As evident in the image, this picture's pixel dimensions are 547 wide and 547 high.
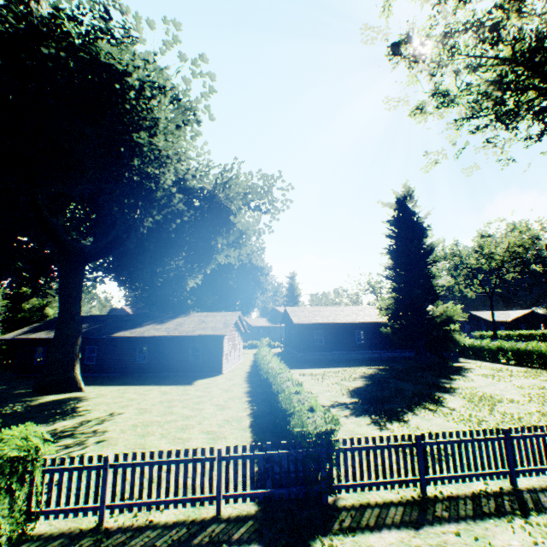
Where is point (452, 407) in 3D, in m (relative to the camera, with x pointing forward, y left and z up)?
(13.79, -9.03, -6.74)

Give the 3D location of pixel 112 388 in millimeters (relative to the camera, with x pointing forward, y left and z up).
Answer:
(19750, 11634, -8301)

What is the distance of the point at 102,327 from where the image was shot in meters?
27.0

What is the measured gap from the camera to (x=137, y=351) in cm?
2544

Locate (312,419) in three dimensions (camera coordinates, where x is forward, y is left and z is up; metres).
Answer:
(7.36, -1.05, -3.92)

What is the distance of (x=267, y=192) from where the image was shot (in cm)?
2028

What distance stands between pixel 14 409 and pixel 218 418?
38.3 ft

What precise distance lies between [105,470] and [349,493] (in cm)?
586

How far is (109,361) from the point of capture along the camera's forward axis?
25438 millimetres

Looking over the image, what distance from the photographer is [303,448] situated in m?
7.04

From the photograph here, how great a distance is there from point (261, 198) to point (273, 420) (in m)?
14.4

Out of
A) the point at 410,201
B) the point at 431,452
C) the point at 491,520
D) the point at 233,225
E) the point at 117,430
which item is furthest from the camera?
the point at 410,201

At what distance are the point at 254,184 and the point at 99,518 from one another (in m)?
19.5

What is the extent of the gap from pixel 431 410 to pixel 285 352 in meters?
29.2

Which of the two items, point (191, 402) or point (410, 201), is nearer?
point (191, 402)

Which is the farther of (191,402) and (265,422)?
(191,402)

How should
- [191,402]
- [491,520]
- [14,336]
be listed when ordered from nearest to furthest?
[491,520] < [191,402] < [14,336]

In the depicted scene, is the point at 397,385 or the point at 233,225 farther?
the point at 233,225

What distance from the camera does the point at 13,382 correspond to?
22.8 m

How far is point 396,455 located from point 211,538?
4.65 m

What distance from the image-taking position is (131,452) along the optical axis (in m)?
9.45

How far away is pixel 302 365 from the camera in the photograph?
29359mm

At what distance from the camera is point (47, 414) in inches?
545
